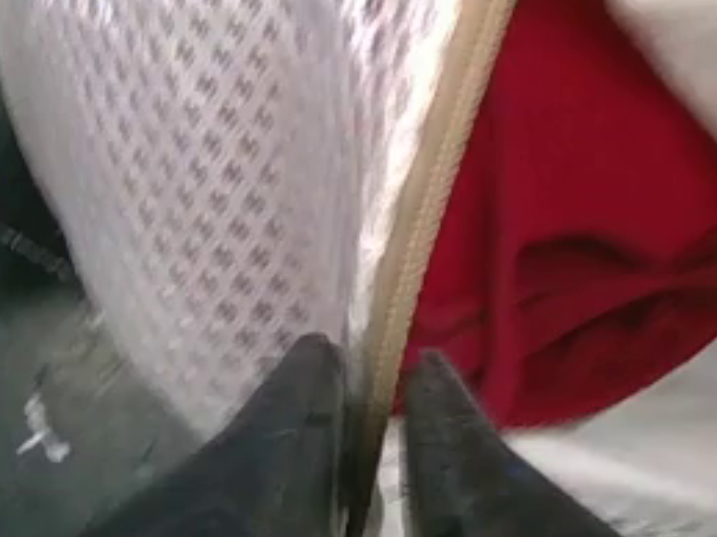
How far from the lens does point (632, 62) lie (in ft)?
0.704

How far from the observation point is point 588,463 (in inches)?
8.51

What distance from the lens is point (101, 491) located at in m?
0.278

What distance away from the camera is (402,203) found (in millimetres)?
133

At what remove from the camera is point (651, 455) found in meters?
0.221

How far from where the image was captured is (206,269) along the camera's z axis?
0.174 metres

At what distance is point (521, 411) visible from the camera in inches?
8.28

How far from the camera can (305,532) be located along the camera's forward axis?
0.320ft

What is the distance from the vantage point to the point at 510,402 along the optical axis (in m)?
0.206

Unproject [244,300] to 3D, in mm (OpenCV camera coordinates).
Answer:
(-16, 4, 170)
